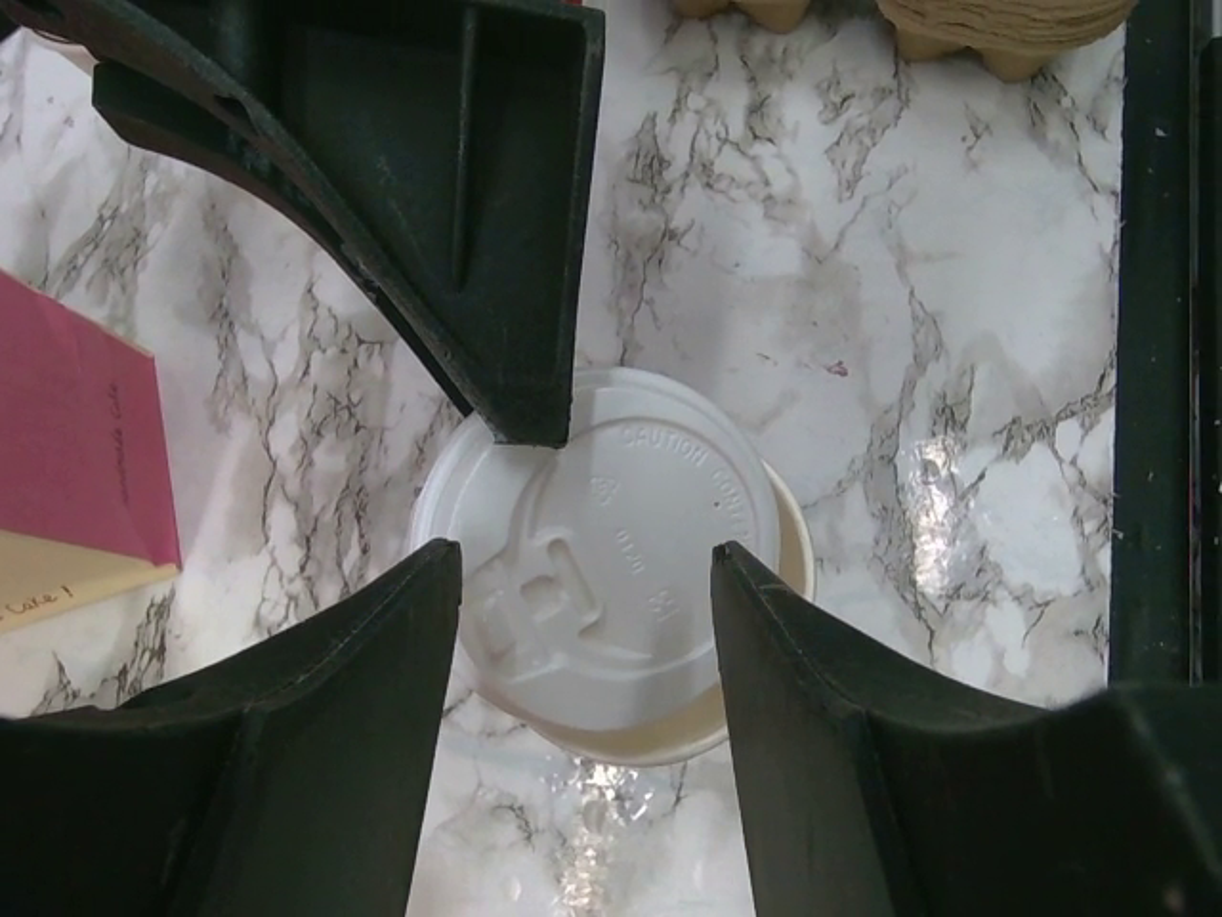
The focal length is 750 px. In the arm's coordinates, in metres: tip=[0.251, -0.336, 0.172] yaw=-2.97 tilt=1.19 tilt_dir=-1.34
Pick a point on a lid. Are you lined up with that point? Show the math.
Lid: at (587, 539)
Where the gripper would land if lowered straight down: (601, 579)
Offset right in the picture: about -0.003 m
Offset up in the picture: about 0.009 m
Picture right, in the arm's axes = (cos(yaw), sin(yaw)) = (cos(-2.97), sin(-2.97)) = (-0.985, -0.171)
Picture up, in the arm's axes = (-sin(yaw), cos(yaw)) = (0.171, -0.985)
Move = offset right * picture right + offset up * picture up = -0.003 * (-0.985, -0.171) + 0.009 * (0.171, -0.985) = (0.004, -0.008) m
Goal = tip + move = (0.251, -0.336) + (0.004, -0.008) = (0.255, -0.344) m
Length of the move = sqrt(0.004^2 + (-0.008)^2) = 0.009 m
Lined up (within 0.02 m)? 0.009 < 0.02, so yes
